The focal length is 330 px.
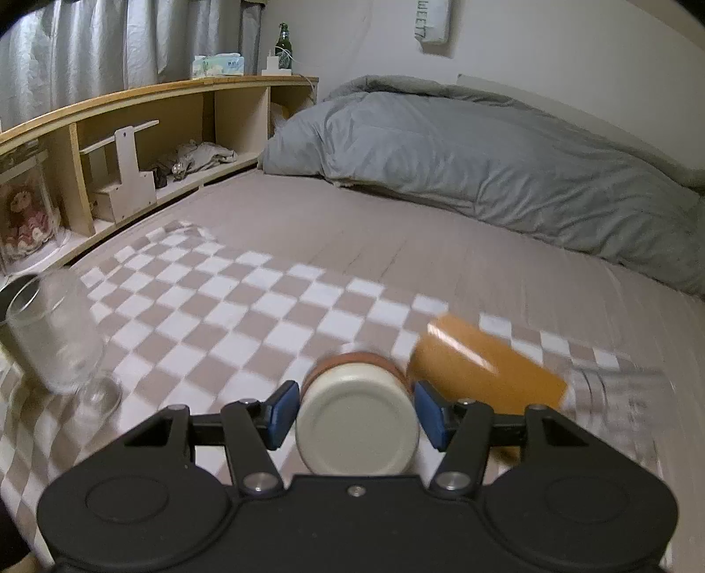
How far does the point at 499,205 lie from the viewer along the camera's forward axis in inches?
31.01

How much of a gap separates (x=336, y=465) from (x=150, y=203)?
2.481 ft

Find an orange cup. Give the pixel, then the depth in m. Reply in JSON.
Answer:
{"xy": [484, 366], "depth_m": 0.221}

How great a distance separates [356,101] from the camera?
894mm

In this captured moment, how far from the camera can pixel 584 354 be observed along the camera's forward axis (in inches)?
12.66

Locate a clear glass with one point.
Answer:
[625,396]

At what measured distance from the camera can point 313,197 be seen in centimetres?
81.2

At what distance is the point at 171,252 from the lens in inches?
16.53

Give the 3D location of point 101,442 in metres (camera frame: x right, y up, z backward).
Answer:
(-0.216, -0.114, -0.193)

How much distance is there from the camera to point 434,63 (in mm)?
936

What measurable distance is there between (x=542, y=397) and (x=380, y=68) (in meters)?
1.263

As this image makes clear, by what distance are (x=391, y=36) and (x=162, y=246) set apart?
3.664ft

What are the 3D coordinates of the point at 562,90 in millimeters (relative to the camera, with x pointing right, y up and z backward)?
(728, 772, -812)

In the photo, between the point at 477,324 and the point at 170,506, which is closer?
the point at 170,506

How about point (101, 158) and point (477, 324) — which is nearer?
point (477, 324)

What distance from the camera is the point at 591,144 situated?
0.780 m

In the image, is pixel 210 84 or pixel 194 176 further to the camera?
pixel 194 176

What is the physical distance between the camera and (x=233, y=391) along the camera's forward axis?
258 mm

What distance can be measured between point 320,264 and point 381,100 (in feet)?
2.188
